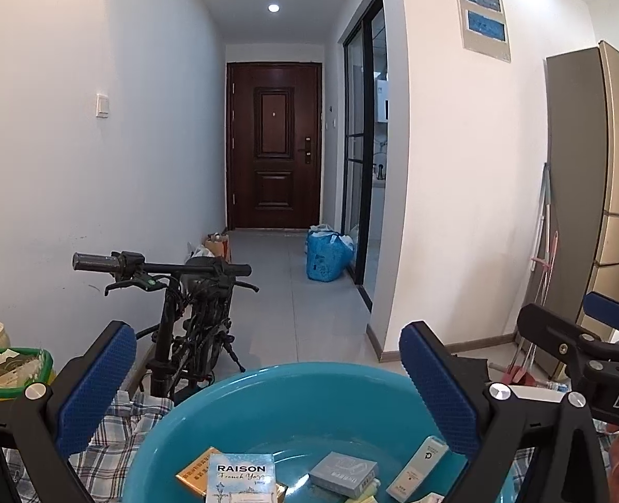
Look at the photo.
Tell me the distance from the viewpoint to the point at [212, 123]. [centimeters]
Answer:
291.2 centimeters
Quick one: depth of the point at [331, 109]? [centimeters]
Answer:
330.4 centimeters
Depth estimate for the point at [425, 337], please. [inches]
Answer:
4.0 inches
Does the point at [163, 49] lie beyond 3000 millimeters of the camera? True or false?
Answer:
false
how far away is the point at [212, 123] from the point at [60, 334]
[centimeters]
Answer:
267.8 centimeters
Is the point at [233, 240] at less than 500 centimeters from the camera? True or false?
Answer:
true
